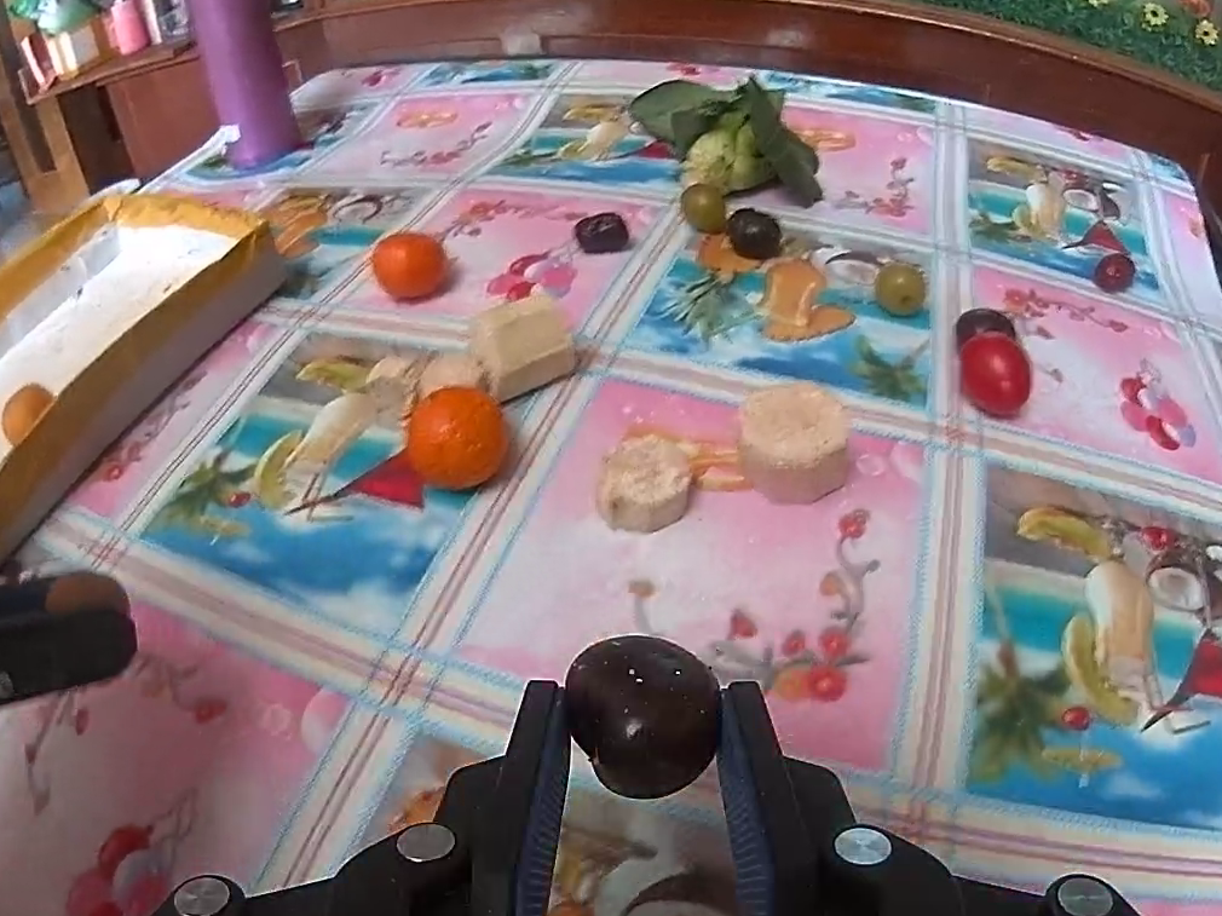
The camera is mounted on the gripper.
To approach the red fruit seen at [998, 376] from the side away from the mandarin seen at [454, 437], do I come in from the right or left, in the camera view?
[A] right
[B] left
A
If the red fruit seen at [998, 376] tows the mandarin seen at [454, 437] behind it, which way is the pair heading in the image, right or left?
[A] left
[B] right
B
